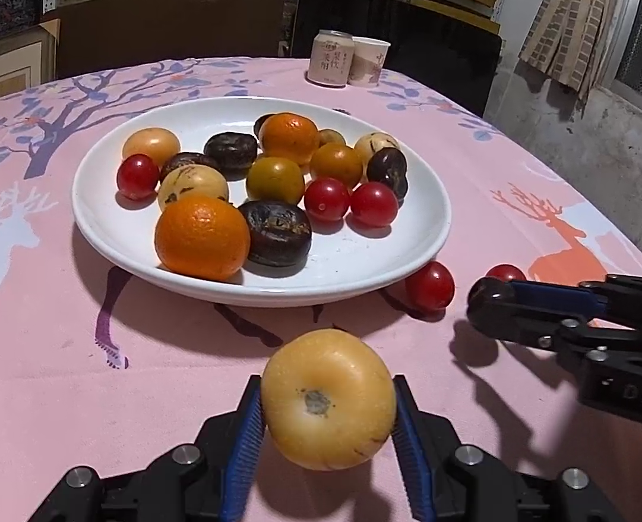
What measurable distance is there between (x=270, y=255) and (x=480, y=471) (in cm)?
14.5

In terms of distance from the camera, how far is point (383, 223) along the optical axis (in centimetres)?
23.3

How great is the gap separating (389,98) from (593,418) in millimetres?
523

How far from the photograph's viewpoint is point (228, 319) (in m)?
0.18

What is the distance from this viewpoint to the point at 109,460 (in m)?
0.11

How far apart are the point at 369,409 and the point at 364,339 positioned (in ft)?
0.30

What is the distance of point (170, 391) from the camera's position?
142mm

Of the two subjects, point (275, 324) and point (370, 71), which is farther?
point (370, 71)

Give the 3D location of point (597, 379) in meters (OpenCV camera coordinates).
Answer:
(0.092, 0.037, 0.091)

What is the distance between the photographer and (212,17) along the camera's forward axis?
1.06m

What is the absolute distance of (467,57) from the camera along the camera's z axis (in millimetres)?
1399

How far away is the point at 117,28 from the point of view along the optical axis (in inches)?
36.92

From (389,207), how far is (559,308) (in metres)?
0.12

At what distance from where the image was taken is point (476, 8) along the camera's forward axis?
1.32 metres

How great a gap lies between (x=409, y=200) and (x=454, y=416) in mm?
163

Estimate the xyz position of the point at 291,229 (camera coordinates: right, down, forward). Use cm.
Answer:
(-1.6, -1.7, 19.6)

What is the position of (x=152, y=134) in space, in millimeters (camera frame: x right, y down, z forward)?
(-122, -94, 235)

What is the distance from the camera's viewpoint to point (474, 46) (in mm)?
1361

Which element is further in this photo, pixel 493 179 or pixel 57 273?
pixel 493 179

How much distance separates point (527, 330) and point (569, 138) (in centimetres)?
160.8

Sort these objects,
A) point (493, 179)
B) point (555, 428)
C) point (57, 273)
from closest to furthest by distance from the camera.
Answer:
point (555, 428)
point (57, 273)
point (493, 179)

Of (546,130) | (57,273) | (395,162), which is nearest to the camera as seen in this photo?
(57,273)
